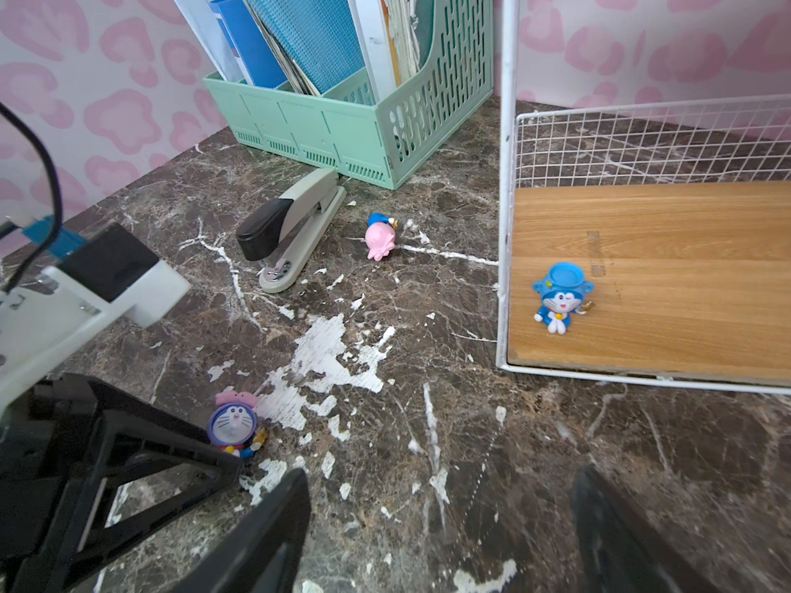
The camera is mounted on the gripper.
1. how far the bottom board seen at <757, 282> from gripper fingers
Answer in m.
I estimate 0.284 m.
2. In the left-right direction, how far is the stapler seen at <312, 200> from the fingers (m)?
0.138 m to the left, more or less.
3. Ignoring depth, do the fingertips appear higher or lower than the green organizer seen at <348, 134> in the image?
In the image, the fingertips appear lower than the green organizer seen at <348, 134>.
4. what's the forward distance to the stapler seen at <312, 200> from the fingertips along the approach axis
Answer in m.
About 0.294 m along the axis.
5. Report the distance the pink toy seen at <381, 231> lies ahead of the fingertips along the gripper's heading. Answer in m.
Roughly 0.247 m.
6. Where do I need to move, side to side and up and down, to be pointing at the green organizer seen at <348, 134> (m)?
Roughly 0.105 m to the left and 0.074 m up.
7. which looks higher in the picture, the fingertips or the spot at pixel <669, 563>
The fingertips are higher in the picture.
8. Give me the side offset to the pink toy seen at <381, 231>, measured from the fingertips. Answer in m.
0.058 m to the left or so.
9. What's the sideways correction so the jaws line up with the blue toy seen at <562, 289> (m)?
0.078 m to the right, more or less.
